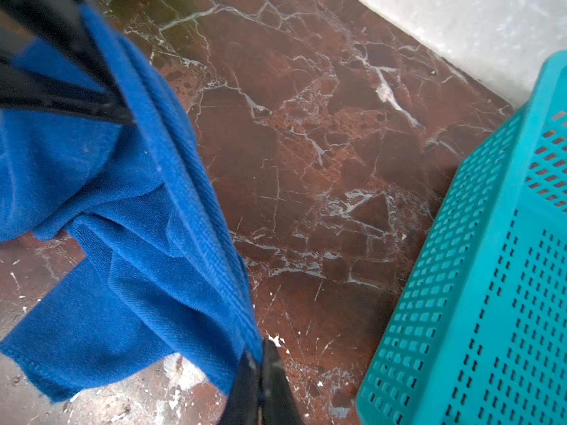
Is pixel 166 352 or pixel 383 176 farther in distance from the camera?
pixel 383 176

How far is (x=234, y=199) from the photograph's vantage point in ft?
0.773

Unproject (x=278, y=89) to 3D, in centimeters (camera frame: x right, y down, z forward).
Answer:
(-0.8, -13.3, 27.9)

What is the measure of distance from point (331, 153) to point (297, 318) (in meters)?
0.166

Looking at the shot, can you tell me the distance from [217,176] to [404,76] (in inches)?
10.52

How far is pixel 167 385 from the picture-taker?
18.5 cm

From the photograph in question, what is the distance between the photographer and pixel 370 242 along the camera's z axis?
0.257 metres

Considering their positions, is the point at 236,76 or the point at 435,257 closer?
the point at 435,257

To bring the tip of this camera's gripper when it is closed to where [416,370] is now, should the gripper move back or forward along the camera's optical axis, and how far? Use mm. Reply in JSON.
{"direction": "forward", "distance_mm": 65}

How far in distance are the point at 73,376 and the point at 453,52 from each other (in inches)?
21.60

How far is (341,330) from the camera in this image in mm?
229

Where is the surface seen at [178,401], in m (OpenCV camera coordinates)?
(-0.085, 0.143, 0.185)

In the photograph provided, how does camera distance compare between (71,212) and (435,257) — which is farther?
(435,257)

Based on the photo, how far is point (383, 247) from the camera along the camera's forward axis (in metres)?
0.259

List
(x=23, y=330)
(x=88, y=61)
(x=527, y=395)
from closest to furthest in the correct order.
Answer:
1. (x=88, y=61)
2. (x=23, y=330)
3. (x=527, y=395)

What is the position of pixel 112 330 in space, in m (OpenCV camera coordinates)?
(-0.137, 0.089, 0.177)

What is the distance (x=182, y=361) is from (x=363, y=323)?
16.6 cm

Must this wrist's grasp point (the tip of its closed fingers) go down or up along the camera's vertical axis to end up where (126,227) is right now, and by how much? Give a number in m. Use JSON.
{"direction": "up", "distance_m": 0.040}

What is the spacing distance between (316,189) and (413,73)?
0.206 metres

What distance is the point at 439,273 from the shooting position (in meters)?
0.199

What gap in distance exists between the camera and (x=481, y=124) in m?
0.329

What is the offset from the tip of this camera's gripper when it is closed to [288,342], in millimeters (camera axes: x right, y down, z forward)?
(15, 58, 122)

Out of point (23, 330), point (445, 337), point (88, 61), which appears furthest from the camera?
point (23, 330)

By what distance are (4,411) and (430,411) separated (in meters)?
0.286

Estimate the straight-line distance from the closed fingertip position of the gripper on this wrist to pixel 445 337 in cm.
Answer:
10.4

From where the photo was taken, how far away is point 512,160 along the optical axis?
175mm

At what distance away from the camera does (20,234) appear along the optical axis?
17.8 centimetres
